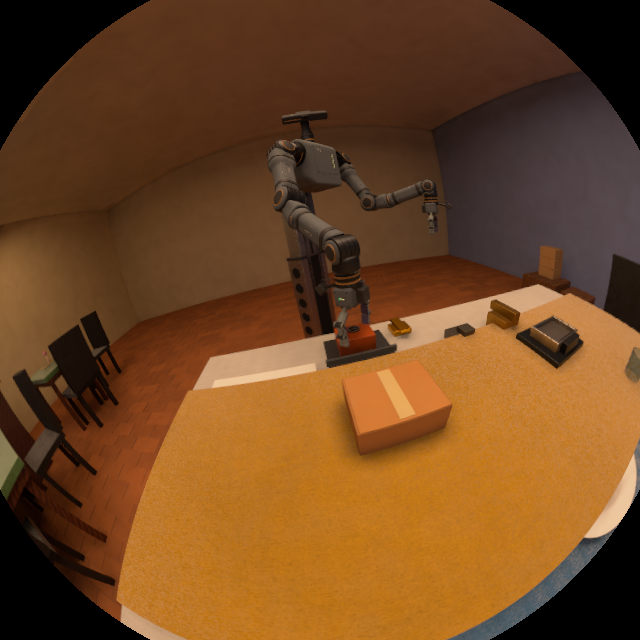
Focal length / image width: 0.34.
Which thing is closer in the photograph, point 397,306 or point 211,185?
point 397,306

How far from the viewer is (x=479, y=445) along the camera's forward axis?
0.235 meters

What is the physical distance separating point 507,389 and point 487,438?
0.133 metres

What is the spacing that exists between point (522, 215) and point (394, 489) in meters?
4.310

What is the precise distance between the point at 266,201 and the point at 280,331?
3.053 meters

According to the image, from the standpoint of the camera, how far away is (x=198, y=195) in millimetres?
3709

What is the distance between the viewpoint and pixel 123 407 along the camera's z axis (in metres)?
1.514

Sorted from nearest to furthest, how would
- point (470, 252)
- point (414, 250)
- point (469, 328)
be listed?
point (469, 328) < point (470, 252) < point (414, 250)

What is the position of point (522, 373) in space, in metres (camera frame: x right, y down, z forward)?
(0.440, 0.116, 0.319)

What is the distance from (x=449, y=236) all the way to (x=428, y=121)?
9.581 feet

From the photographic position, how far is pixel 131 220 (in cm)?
359.0

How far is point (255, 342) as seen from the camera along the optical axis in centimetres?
238.0

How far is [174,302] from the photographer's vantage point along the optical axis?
461.2 centimetres

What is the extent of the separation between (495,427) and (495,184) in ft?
14.965

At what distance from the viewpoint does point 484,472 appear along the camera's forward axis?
193 millimetres

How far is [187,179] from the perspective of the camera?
3502 millimetres

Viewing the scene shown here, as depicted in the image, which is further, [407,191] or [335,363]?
[407,191]

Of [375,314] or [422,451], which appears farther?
[375,314]

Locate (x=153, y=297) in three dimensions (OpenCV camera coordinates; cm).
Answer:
(-429.8, -58.1, 447.6)

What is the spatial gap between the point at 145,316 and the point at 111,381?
10.935 ft

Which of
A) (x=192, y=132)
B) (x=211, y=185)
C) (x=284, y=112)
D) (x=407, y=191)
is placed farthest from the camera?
(x=211, y=185)

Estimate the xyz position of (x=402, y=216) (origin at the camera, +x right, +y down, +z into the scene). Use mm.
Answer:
(1885, -2364, 4361)

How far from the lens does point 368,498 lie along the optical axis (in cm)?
21.8
